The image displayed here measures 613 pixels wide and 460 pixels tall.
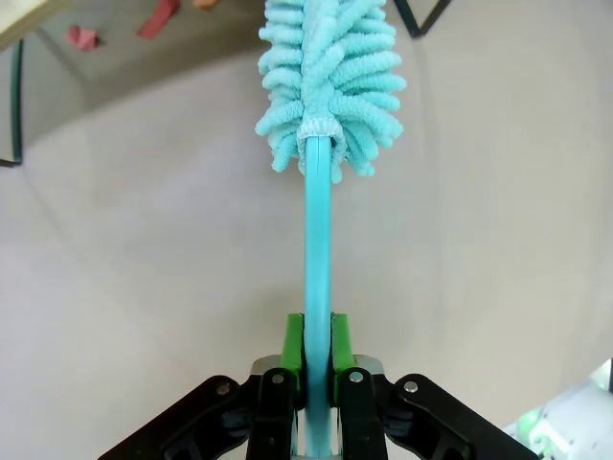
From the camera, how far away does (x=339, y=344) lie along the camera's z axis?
0.406ft

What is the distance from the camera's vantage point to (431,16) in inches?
10.43

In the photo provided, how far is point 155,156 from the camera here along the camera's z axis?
0.26 metres

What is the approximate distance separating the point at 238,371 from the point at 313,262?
0.20m

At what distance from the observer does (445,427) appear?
0.08 metres

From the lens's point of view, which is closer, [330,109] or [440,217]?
[330,109]

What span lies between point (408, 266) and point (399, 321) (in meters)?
0.05

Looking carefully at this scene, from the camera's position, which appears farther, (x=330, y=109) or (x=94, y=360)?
(x=94, y=360)

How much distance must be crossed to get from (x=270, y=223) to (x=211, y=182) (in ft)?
0.19

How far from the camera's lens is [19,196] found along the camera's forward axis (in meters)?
0.25

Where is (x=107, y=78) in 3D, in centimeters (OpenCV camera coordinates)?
(-18.5, -14.4, 25.6)

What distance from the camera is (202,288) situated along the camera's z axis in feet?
0.89

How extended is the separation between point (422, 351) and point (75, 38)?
451mm

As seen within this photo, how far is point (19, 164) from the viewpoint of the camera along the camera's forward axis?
0.828 ft

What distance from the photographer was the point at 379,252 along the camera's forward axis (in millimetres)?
278

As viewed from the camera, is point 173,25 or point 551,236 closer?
point 173,25

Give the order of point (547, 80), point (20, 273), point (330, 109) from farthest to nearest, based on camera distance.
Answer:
point (547, 80) → point (20, 273) → point (330, 109)

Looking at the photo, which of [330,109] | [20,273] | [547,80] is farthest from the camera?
[547,80]

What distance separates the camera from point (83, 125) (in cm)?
25.7

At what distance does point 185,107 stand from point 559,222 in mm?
370

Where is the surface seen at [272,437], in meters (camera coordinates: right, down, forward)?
(-0.010, 0.052, 0.080)

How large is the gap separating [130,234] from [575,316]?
451mm

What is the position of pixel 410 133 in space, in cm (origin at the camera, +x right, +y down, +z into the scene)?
(8.4, -8.6, 27.6)
